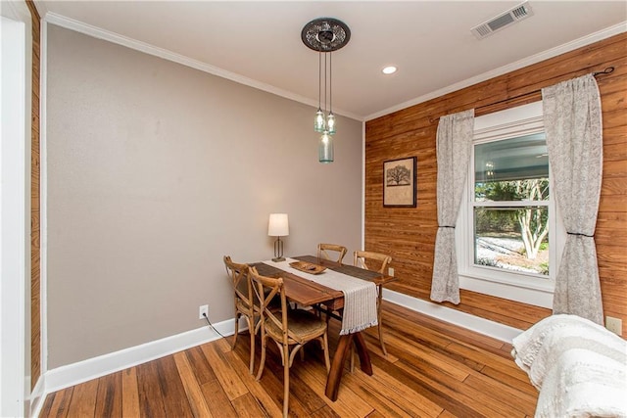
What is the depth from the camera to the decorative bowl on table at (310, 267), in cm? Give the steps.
Opposite edges: (290, 263), (324, 271)
Real size across the line of sight ≈ 33.1 cm
Size in the image = √((324 - 290)² + (271 - 263)²) = 35 px
Focal length ≈ 250 px
Distance from the camera = focal length · real size / size in the image = 250 · 33.1 / 35 = 236.4 cm
